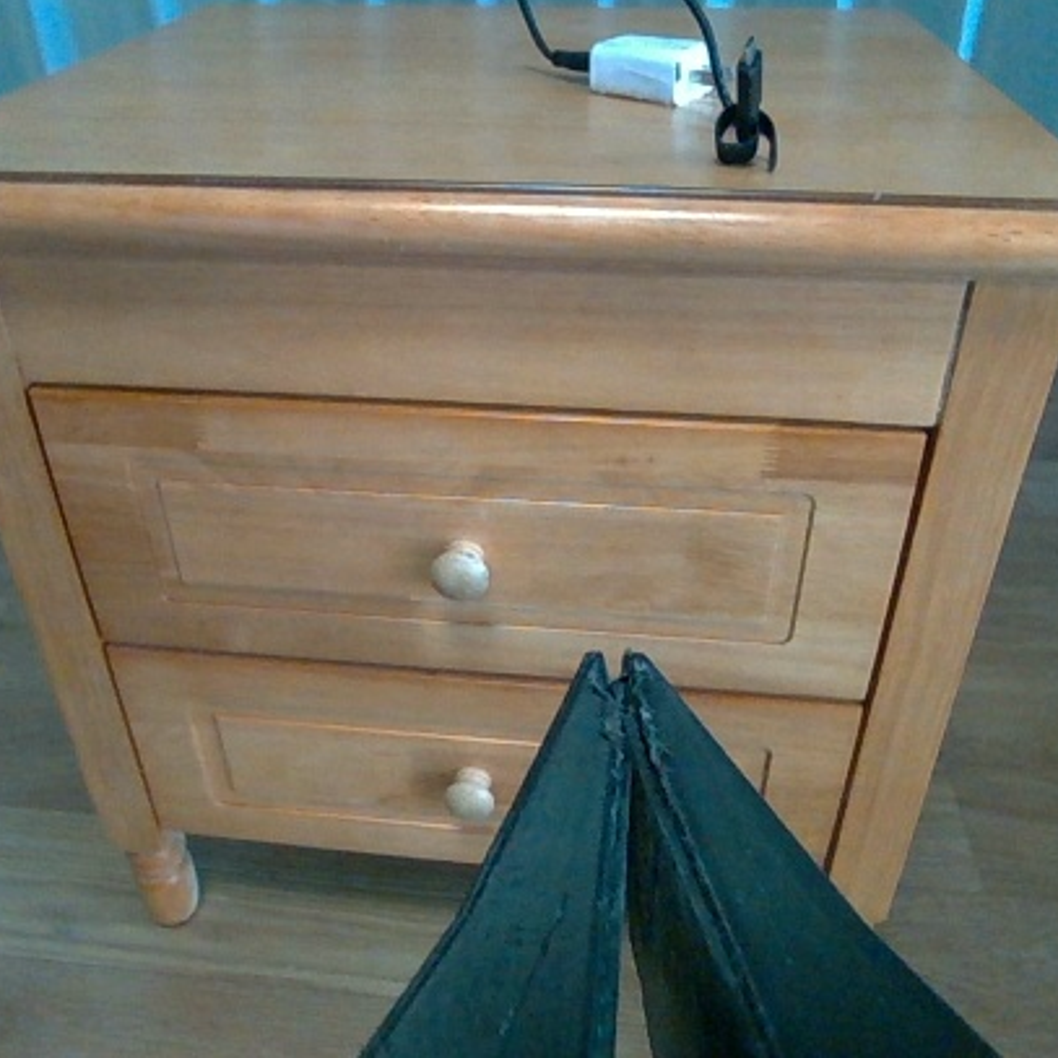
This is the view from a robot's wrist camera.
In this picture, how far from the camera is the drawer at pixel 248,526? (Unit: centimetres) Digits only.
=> 46.2
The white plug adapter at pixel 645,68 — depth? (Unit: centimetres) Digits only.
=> 45.7
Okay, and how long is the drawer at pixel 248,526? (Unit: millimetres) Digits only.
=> 367
